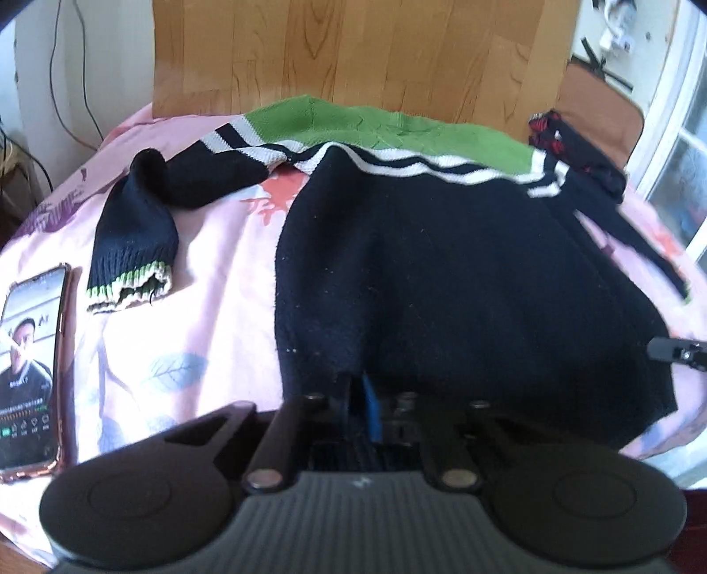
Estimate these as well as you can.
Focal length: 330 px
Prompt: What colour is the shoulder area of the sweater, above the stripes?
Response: Green

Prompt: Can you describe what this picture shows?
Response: A dark sweater with a green top and white stripes is spread out on a pink patterned sheet, with a phone on the left and a black gripper in the foreground.

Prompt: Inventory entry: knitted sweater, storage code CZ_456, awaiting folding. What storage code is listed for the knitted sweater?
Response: The storage code listed for the knitted sweater is CZ_456.

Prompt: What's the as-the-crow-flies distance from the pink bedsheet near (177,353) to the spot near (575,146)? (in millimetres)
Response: About 659 mm

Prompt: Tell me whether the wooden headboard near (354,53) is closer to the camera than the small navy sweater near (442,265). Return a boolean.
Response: False

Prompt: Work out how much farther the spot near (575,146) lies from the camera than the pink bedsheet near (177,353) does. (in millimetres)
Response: About 297 mm

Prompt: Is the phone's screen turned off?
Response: No, it's lit up.

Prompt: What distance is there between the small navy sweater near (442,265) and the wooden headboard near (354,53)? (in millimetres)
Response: About 483 mm

